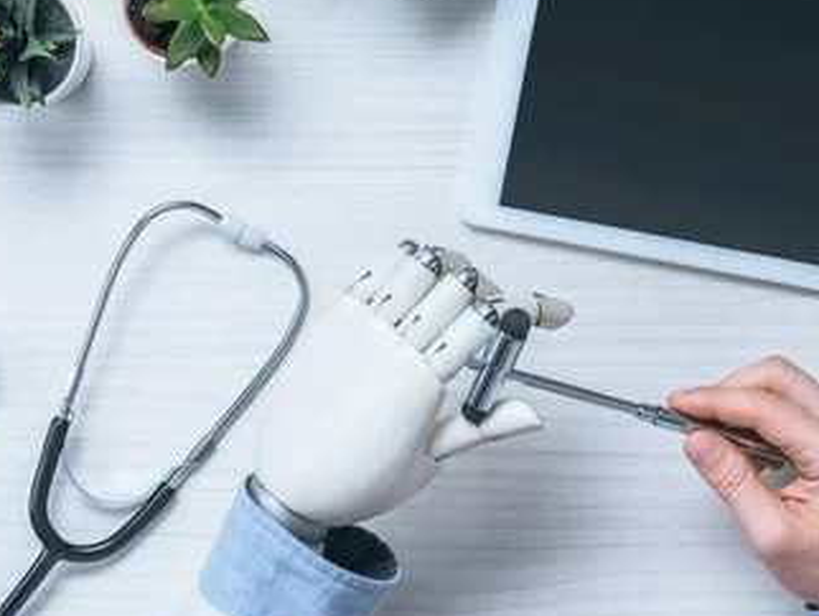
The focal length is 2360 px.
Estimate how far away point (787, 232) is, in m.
1.187
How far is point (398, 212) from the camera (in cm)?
119.0
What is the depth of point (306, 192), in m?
1.188
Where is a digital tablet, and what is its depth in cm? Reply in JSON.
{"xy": [713, 108], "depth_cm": 118.7}
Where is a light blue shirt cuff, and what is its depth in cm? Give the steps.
Pixel: (296, 581)
Edge pixels: (209, 558), (382, 602)
Apparent size = sqrt((382 - 209)^2 + (602 - 558)^2) = 179 px
True size ≈ 8.4 cm
Depth = focal length * true size / apparent size = 2360 * 8.4 / 179 = 110.7 cm
